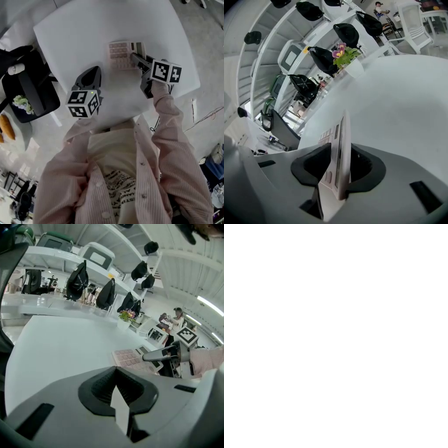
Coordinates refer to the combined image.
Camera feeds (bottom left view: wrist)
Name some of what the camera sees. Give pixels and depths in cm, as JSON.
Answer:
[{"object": "calculator", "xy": [130, 357], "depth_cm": 21.5}]

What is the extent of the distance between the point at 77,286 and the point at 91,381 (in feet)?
1.639

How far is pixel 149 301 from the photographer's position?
3614 millimetres

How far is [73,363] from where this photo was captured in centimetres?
13.9

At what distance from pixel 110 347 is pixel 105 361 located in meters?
0.073

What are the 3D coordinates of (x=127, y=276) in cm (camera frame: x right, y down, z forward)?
(28.8, -112.4, 98.3)

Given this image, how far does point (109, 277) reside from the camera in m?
0.445

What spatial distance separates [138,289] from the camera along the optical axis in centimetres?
398.2

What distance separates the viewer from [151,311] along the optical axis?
11.805 ft

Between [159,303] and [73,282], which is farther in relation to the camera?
[159,303]

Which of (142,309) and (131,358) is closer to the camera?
(131,358)

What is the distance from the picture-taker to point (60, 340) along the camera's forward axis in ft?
0.579

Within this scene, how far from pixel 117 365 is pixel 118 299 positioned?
132.0cm

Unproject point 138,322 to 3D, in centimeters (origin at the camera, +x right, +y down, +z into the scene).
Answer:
(171.5, -88.2, 414.3)

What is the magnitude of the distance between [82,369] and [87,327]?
0.221 meters

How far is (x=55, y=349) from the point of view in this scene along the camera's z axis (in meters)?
0.143

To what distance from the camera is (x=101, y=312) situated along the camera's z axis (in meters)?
0.867

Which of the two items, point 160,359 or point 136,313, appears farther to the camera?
point 136,313
